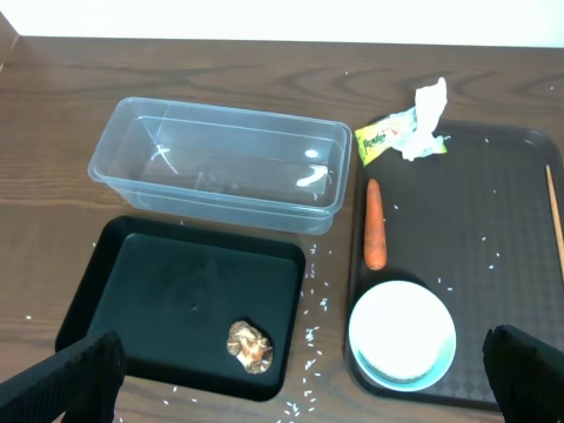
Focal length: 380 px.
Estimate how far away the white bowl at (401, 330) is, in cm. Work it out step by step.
True size ≈ 12.0 cm
Edges: (402, 281), (402, 390)
Size in the image = 390 - 281 = 109 px
Distance from the camera = focal length · true size / size in the image = 380 · 12.0 / 109 = 41.8 cm
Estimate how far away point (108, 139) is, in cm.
49.6
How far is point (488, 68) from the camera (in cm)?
66.4
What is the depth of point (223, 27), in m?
0.683
